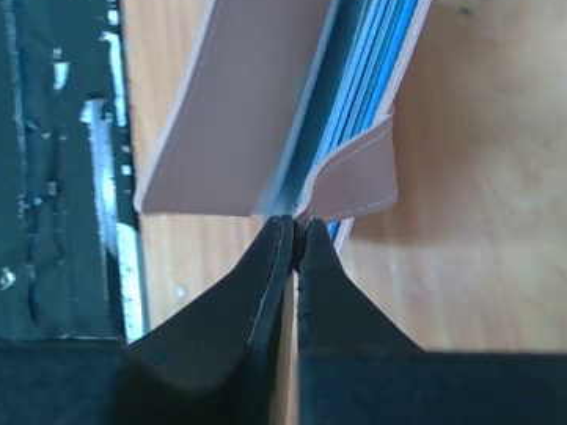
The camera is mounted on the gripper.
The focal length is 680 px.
Estimate the camera's range to the surface at <354, 290>.
10.3cm

Estimate the camera's range to the surface at <263, 98>.
23.3cm

Estimate the camera's range to the surface at <424, 323>.
24.8cm

